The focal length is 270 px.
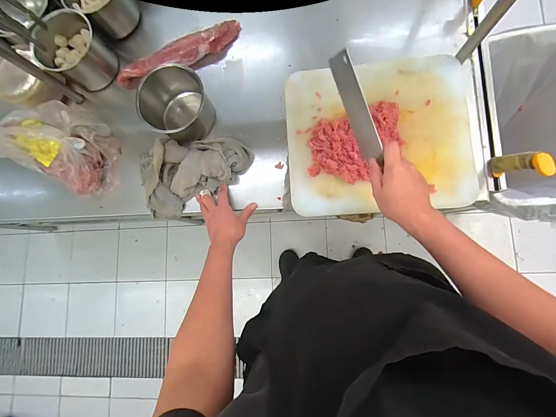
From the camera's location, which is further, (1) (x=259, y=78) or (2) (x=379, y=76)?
(1) (x=259, y=78)

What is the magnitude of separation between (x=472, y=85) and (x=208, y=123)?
0.613 metres

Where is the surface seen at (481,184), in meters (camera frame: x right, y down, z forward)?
(0.439, -0.052, 0.590)

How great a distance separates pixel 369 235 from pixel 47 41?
137.4 centimetres

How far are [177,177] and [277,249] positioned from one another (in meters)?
0.876

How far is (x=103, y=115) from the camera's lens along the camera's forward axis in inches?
31.97

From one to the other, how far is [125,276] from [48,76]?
1193 mm

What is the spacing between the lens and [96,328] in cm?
153.7

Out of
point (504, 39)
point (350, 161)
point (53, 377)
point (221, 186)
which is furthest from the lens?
point (53, 377)

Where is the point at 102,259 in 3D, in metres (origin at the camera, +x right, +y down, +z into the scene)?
(-1.039, 0.303, 1.620)

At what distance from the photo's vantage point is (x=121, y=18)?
2.422 ft

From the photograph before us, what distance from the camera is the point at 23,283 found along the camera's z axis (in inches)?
64.31

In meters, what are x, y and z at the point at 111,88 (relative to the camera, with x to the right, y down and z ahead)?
(-0.472, -0.342, 0.777)

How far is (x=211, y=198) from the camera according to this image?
63.6 centimetres

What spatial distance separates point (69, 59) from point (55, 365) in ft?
5.503

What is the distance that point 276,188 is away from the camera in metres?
0.655

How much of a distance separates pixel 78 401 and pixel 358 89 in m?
2.002

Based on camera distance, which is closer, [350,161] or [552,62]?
[350,161]

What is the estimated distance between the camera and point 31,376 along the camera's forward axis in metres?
1.493

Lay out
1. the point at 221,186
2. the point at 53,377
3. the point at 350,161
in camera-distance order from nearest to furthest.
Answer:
the point at 350,161, the point at 221,186, the point at 53,377

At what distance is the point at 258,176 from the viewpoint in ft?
2.198

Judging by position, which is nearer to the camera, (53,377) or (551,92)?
(551,92)

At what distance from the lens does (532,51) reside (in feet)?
2.417
